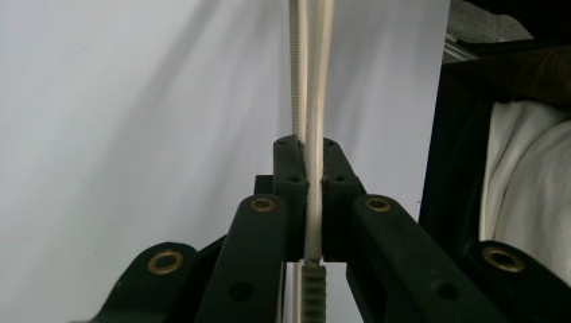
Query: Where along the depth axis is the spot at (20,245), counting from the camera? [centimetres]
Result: 12.9cm.
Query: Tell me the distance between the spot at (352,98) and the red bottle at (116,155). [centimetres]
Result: I can't spot any red bottle.
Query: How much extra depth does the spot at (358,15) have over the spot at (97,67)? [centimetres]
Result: About 6.3cm further away.
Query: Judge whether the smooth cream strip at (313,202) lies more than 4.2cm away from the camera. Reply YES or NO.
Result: YES
